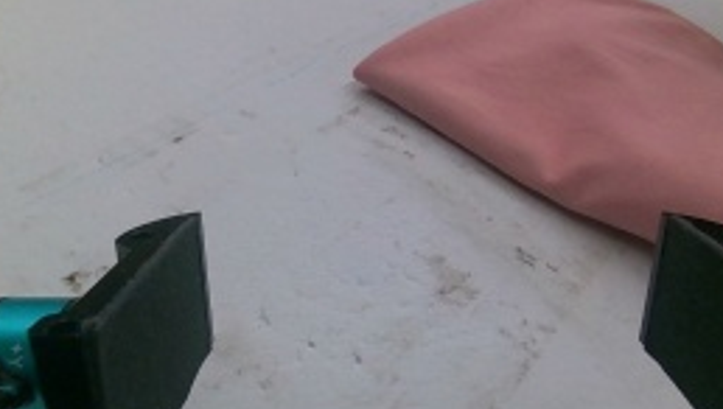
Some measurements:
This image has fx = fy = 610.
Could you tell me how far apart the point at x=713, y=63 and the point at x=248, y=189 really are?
22.3 centimetres.
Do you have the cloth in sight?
Yes.
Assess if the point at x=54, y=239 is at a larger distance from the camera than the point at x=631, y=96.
No.
